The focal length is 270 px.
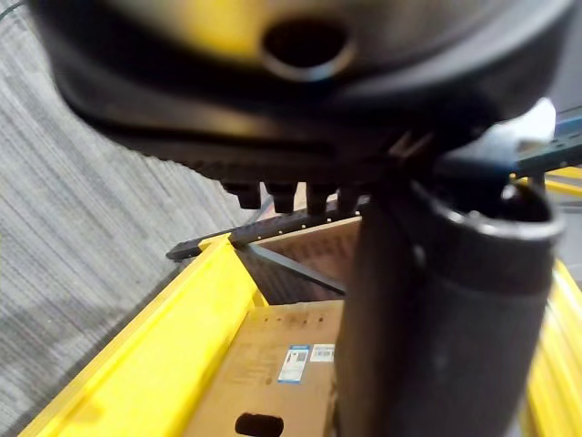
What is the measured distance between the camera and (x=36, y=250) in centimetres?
49.3

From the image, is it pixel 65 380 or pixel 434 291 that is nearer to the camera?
pixel 434 291

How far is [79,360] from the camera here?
0.518 metres

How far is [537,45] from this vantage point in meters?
0.039

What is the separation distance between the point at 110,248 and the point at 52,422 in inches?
14.72

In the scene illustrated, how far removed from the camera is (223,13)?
0.039 meters

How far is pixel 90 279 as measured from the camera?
1.817ft

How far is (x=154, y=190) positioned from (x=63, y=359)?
1.310ft

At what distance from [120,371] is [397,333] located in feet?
1.445

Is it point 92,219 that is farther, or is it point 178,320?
point 92,219

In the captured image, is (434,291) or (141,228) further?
(141,228)

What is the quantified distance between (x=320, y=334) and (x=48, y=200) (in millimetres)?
579

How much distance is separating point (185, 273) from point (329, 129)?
505mm

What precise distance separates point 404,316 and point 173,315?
18.26 inches

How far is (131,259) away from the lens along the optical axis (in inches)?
24.52

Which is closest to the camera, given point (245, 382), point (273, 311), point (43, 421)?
point (43, 421)

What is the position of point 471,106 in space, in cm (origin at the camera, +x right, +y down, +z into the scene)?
(2.9, -2.2, 4.6)

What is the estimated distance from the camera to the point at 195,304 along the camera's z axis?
1.553ft

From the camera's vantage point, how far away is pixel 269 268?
0.581m

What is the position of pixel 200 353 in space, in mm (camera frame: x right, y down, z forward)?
(-177, 209, 465)

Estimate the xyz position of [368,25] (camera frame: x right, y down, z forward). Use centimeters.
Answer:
(0.9, -2.9, 3.8)

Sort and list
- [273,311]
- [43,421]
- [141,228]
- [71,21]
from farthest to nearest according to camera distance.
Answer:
1. [141,228]
2. [273,311]
3. [43,421]
4. [71,21]

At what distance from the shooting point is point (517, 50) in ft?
0.129
